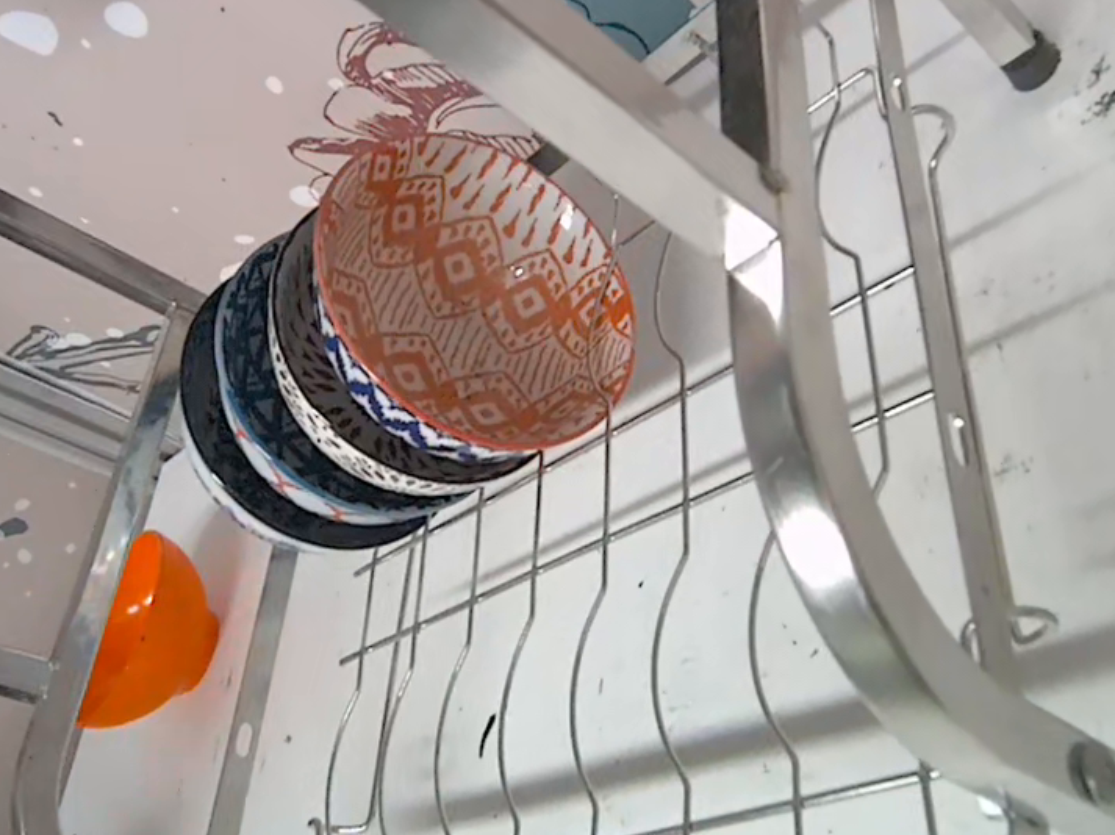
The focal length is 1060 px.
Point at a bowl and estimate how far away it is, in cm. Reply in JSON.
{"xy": [463, 263], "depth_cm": 40.3}
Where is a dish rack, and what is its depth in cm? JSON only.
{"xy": [557, 662], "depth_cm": 40.5}
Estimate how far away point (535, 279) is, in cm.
40.4
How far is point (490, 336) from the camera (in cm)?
40.0
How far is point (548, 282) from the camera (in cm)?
40.1
